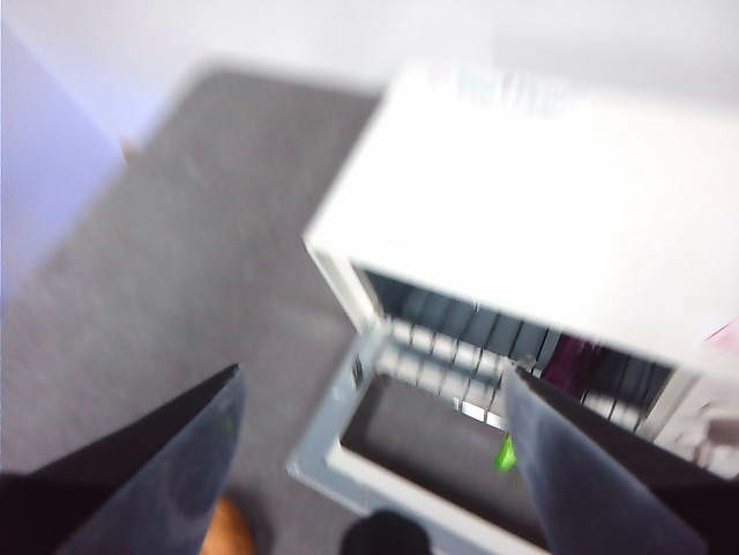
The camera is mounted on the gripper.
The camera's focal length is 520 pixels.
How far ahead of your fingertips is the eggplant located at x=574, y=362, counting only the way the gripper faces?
24.2 cm
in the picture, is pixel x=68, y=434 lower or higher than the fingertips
lower
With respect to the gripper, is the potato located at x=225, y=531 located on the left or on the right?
left
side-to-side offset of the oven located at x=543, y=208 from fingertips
12.0 cm to the right
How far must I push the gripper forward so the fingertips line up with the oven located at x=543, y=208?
25.4 cm
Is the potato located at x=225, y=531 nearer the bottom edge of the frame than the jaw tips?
yes
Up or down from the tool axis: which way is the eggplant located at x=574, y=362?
down
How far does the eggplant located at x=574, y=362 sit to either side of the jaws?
15.4 cm to the right
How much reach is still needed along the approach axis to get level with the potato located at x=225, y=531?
24.3 cm
